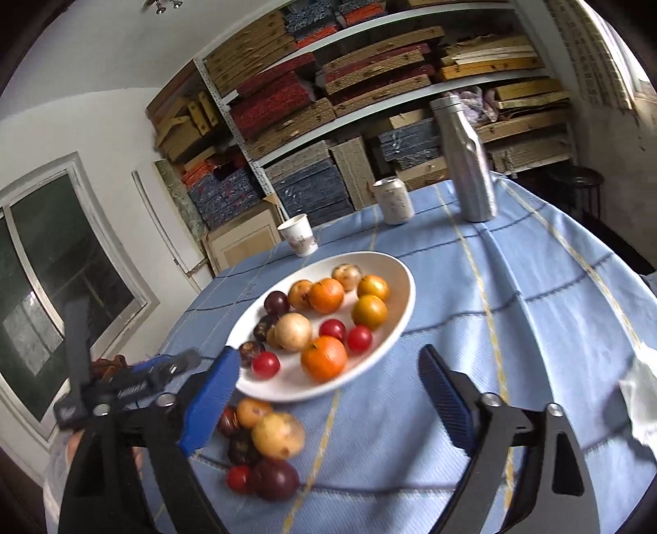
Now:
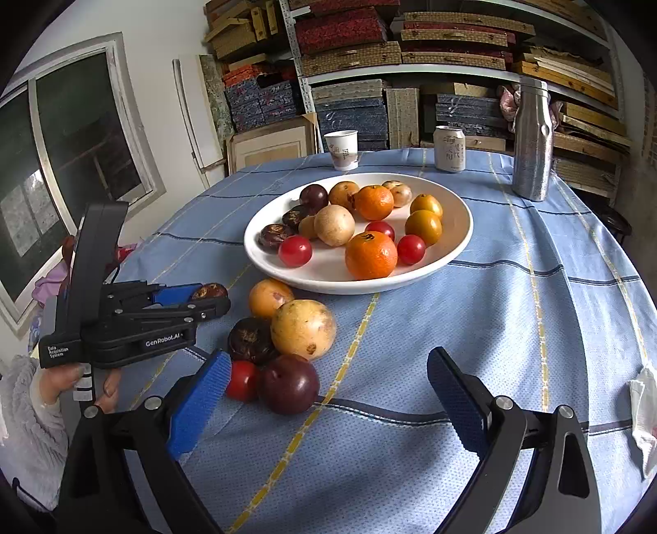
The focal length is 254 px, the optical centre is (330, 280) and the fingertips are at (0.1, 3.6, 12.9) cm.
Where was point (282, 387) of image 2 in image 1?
[267, 483]
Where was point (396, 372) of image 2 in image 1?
[359, 456]
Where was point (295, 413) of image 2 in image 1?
[283, 500]
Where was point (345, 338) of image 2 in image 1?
[317, 433]
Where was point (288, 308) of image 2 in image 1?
[259, 425]
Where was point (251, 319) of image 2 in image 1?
[240, 432]
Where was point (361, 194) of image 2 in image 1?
[312, 293]
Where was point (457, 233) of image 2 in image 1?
[400, 305]
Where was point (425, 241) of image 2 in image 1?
[370, 327]
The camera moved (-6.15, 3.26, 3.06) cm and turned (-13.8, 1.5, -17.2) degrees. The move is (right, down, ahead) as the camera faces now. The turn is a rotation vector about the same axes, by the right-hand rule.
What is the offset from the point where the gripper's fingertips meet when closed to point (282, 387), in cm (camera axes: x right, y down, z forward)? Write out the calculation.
Match in image 1: (267, 483)
Lens distortion: too large to triangulate
Depth ~ 13.5 cm
Right of the camera ~ -2.8 cm
Down from the camera ~ 6.2 cm
From the fingertips = (right, down, depth) - fingertips = (-2.8, 6.2, 13.5) - (0.1, 3.6, 12.9) = (-2.9, 2.6, 0.6) cm
If I closed now, would that point be between the fingertips? no
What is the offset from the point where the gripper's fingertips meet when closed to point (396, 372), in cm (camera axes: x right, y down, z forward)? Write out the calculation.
Match in image 1: (359, 456)
Lens distortion: too large to triangulate
Depth ~ 15.9 cm
Right of the camera ~ 4.4 cm
Down from the camera ~ 6.2 cm
From the fingertips = (right, down, depth) - fingertips = (4.4, 6.2, 15.9) - (0.1, 3.6, 12.9) = (4.3, 2.6, 3.0) cm
If I closed now, would that point be between the fingertips? no
